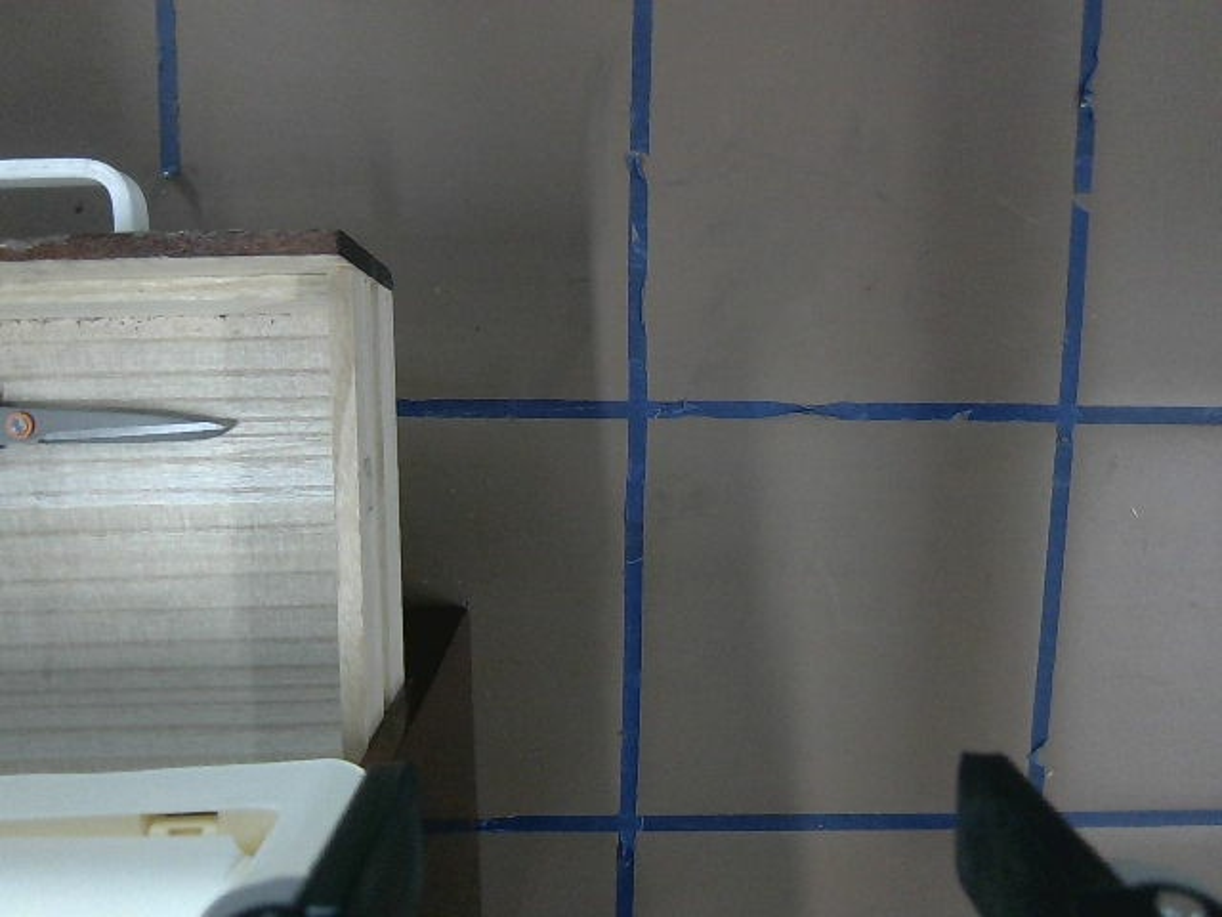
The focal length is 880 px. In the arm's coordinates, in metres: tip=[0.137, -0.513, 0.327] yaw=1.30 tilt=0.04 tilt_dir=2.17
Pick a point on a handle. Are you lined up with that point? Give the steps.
Handle: at (20, 172)
Going straight down, the gripper lands at: (626, 524)
Error right in the picture ≈ -0.230 m
Error up in the picture ≈ 0.158 m
Picture right, in the arm's axes = (cos(yaw), sin(yaw)) = (cos(1.30), sin(1.30)) = (0.267, 0.964)
Picture up, in the arm's axes = (-sin(yaw), cos(yaw)) = (-0.964, 0.267)
Move = error right * picture right + error up * picture up = -0.230 * (0.267, 0.964) + 0.158 * (-0.964, 0.267) = (-0.214, -0.180) m
New position = tip + move = (0.137, -0.513) + (-0.214, -0.180) = (-0.077, -0.693) m
Length of the move = sqrt((-0.214)^2 + (-0.180)^2) = 0.280 m
Lined up (within 0.02 m)? 0.280 >= 0.02, so no
